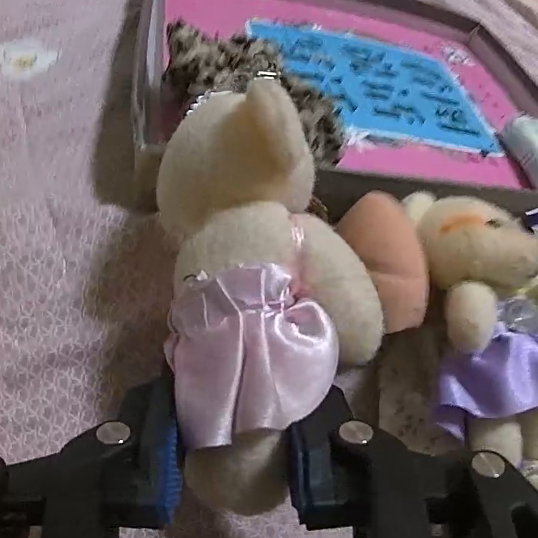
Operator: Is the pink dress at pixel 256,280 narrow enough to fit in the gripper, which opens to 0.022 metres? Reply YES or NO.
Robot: NO
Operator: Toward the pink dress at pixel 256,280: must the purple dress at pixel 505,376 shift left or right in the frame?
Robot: left
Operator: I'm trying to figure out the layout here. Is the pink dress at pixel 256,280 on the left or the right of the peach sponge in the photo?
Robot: left
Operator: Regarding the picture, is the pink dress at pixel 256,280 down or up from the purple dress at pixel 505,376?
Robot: up
